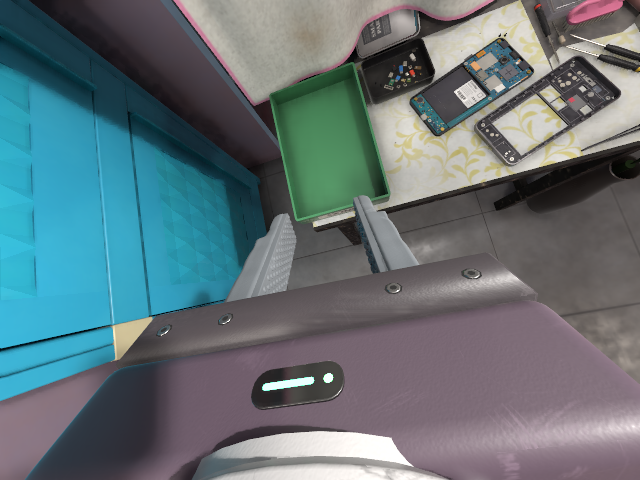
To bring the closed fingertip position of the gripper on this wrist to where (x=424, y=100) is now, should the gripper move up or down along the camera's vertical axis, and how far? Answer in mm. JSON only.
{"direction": "up", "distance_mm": 177}

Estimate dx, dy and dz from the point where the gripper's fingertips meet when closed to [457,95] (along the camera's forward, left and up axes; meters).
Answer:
(0.144, -0.184, 0.180)

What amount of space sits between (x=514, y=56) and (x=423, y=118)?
0.437ft

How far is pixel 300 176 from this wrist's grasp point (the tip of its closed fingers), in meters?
0.198

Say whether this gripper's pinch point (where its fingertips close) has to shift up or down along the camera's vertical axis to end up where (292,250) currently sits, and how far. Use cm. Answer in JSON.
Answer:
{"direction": "down", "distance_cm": 2.3}

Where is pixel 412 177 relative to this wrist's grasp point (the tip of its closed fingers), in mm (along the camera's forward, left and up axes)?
(147, -124, 70)

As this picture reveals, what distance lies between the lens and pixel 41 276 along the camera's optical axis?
0.317 meters

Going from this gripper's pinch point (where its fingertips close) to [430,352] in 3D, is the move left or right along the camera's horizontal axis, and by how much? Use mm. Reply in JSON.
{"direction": "right", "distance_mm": 19}

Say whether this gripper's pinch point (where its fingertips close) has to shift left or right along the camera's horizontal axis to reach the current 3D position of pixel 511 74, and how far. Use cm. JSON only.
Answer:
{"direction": "right", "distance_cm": 24.5}

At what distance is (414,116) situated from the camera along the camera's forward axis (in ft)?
1.117

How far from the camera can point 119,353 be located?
0.383 m

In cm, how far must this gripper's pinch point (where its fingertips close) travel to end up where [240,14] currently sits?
24.5

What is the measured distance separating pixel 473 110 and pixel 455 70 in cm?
6.4

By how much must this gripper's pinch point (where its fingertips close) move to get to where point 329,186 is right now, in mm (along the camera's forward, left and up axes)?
(167, -11, 62)

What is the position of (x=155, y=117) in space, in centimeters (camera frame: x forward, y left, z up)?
(59.0, 40.0, 29.8)

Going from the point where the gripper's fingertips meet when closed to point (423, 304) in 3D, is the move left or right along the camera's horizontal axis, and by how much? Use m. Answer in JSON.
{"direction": "right", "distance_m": 0.023}

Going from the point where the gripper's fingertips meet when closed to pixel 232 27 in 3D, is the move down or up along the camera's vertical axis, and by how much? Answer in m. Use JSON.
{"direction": "up", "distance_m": 0.216}

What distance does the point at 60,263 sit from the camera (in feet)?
1.115

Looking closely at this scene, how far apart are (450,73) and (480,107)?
64 mm

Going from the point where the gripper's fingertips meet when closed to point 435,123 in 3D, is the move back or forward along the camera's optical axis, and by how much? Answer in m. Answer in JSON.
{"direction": "forward", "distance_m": 0.144}
